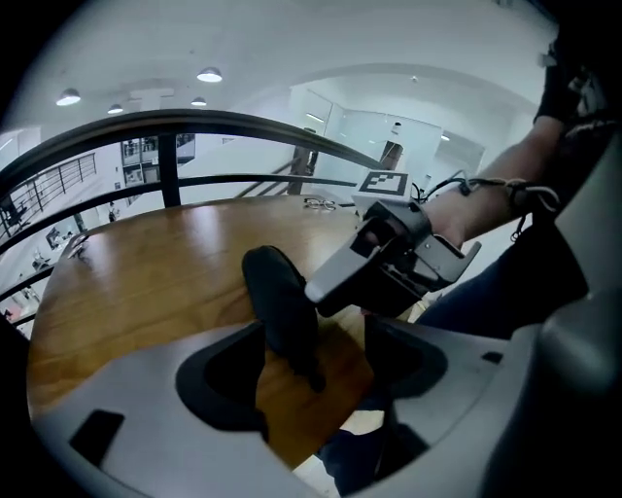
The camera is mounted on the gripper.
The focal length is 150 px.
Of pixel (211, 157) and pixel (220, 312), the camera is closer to pixel (220, 312).
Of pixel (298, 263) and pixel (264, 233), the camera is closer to pixel (298, 263).
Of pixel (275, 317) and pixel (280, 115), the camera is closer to pixel (275, 317).
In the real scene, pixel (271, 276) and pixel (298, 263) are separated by 0.109 m, point to point.
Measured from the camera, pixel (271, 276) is 0.181 m away.
